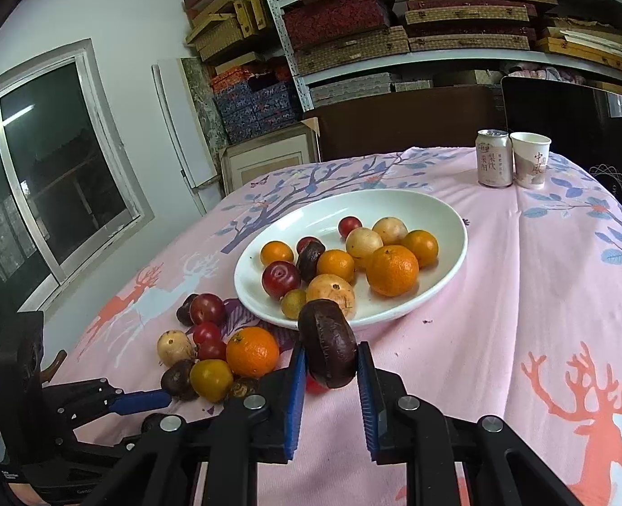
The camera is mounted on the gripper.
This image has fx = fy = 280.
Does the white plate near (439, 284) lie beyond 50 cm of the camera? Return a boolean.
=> false
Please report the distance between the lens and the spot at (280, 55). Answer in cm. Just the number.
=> 159
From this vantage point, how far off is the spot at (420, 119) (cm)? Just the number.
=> 104
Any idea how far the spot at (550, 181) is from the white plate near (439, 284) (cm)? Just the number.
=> 37
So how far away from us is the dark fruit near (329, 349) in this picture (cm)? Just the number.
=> 11
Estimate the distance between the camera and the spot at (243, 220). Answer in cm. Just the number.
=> 55
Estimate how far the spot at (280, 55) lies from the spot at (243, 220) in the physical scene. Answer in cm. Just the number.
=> 170
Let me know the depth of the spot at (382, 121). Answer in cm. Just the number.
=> 112
